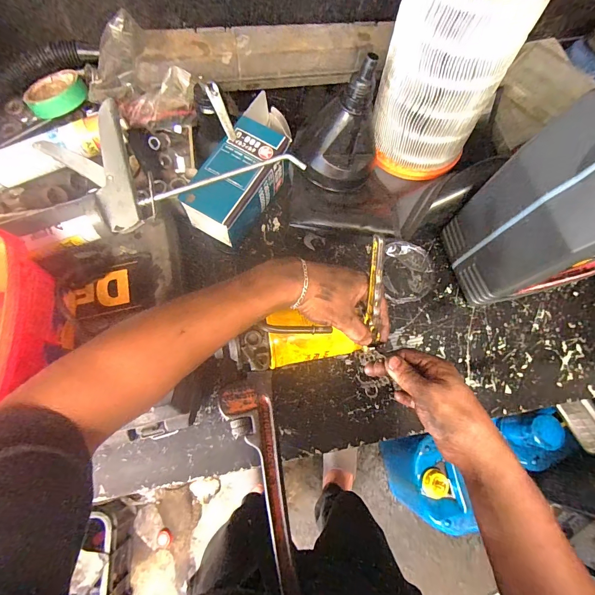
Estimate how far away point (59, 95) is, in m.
0.51
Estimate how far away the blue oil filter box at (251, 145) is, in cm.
52.5
